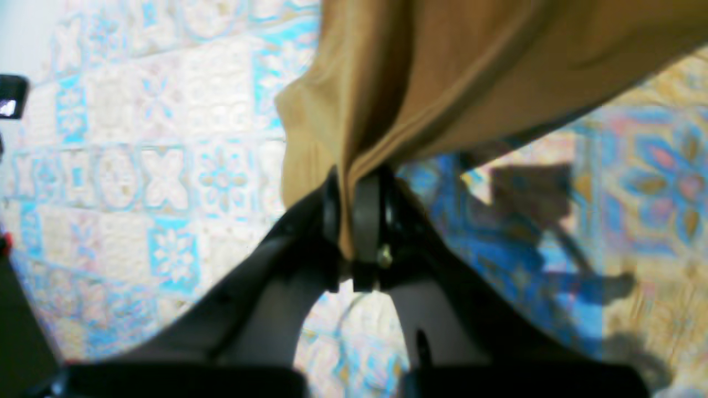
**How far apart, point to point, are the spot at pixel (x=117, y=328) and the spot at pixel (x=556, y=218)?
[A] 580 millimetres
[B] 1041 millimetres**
A

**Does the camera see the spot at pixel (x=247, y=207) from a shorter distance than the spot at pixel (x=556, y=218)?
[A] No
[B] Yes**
A

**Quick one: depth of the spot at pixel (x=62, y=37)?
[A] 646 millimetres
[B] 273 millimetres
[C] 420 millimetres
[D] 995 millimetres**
C

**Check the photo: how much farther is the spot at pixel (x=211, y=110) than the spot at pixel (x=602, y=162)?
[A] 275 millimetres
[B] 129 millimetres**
B

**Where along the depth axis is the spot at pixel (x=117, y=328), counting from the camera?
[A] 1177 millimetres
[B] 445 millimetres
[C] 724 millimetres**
B

